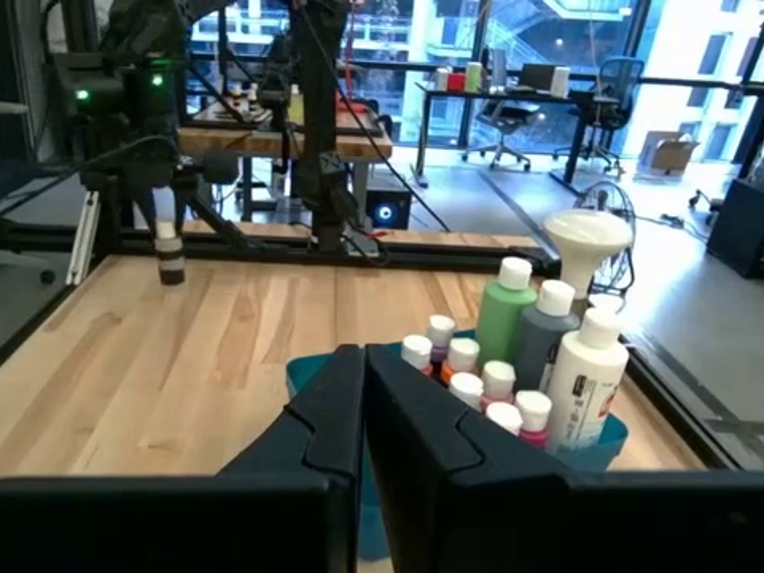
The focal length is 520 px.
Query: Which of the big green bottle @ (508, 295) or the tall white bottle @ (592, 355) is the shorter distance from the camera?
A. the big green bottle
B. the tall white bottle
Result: B
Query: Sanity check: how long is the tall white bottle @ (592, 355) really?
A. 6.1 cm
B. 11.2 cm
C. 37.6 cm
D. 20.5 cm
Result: B
